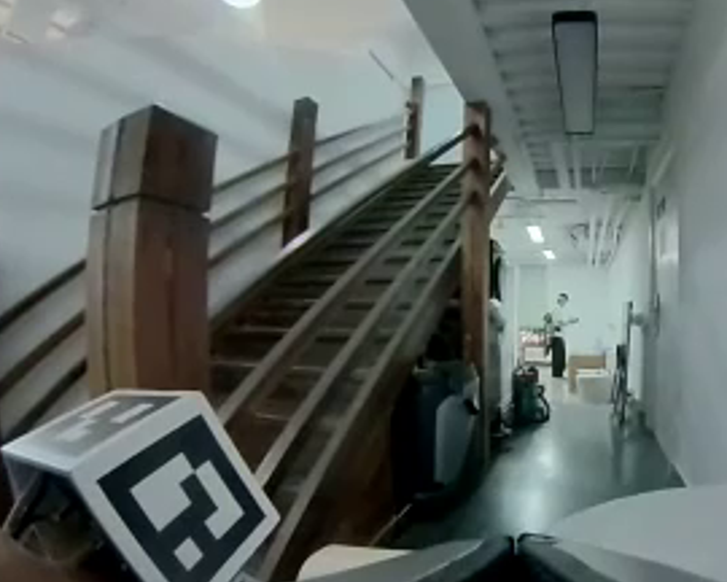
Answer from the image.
Quick one: depth of pixel column 429, row 537? (in m)
Answer:
about 1.59 m
How far would I have to move to get from pixel column 278, row 63 to pixel column 537, row 133 in a straight line? (in m)
Answer:
about 2.30 m
Is it more than 8 m from the camera to pixel column 537, row 133? (Y/N)
Answer:
N
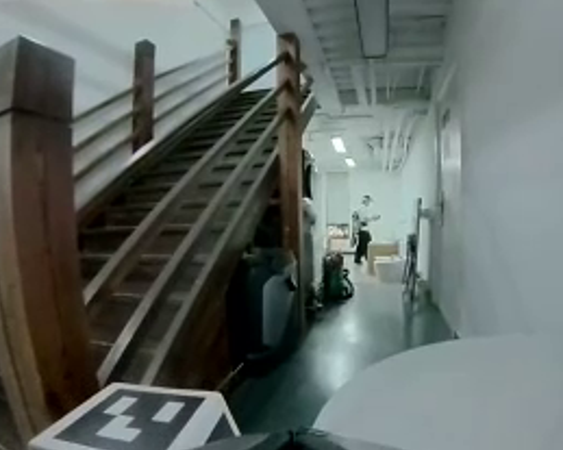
Quick one: depth of pixel column 411, row 307? (in m)
Answer:
about 2.67 m
How far would I have to move to get from pixel column 242, row 390 to pixel column 379, row 338 in a straight line? (in m)
Answer:
about 1.06 m
Is it more than 0.5 m from the camera to pixel column 64, row 172? (Y/N)
Answer:
Y
